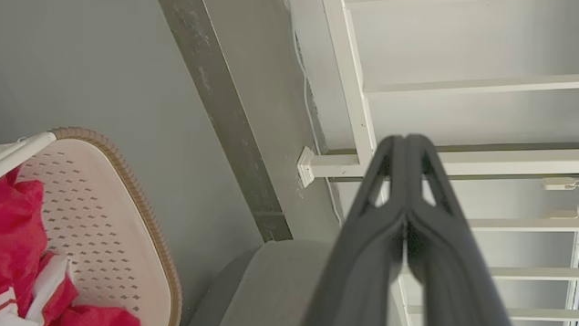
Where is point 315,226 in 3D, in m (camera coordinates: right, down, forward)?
(0.068, 0.159, 1.165)

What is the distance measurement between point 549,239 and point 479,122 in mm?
399

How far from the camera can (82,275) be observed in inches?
23.01

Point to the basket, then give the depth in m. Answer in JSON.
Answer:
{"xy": [144, 222], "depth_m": 0.526}

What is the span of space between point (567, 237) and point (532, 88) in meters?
0.582

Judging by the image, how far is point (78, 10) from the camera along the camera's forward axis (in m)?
0.610

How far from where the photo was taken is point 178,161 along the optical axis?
31.13 inches

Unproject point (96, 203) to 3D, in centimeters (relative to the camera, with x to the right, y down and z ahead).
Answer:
(-19.8, 4.0, 52.2)

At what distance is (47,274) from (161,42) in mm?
380

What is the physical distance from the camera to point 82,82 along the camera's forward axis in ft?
2.038

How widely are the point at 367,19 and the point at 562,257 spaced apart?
2.836 ft

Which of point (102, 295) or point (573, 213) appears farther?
point (573, 213)

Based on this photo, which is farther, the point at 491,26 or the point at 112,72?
the point at 491,26

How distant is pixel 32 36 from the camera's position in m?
0.557

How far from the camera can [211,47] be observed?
771 mm

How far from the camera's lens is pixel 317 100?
3.899 ft

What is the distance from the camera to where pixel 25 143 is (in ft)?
1.272

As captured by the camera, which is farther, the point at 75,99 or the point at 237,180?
the point at 237,180
